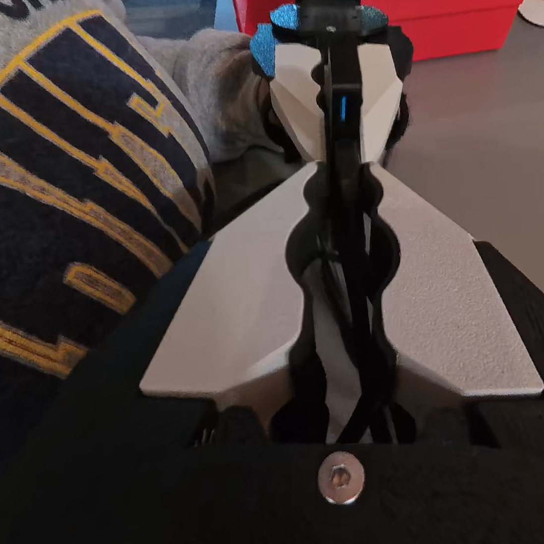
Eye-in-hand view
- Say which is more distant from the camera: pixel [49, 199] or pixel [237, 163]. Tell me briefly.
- Pixel [237, 163] is the farther one.
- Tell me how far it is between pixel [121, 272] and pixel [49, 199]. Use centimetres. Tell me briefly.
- Best guess: 3.2 cm.
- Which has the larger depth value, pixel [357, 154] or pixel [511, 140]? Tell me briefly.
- I think pixel [511, 140].
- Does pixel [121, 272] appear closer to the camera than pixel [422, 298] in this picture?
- no
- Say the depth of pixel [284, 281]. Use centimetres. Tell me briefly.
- 8.7 cm.
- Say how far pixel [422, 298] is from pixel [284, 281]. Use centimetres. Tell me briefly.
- I'd say 2.9 cm.
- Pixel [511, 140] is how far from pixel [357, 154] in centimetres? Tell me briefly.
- ~24.7 cm
